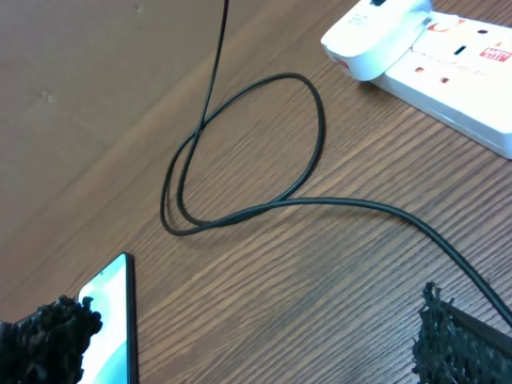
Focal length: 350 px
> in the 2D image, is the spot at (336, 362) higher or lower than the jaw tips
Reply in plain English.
The spot at (336, 362) is lower in the 2D image.
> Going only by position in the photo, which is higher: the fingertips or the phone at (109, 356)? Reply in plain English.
The fingertips are higher in the photo.
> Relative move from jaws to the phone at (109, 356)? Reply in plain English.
The end effector reaches the phone at (109, 356) with its fingertips after moving 12.0 cm left, 16.7 cm down and 12.4 cm forward.
